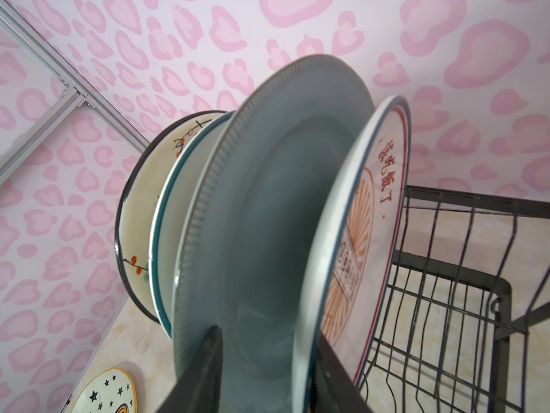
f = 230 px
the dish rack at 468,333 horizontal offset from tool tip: Right: 12 in.
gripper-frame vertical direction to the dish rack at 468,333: Down.
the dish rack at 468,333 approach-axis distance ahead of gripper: 6 in.
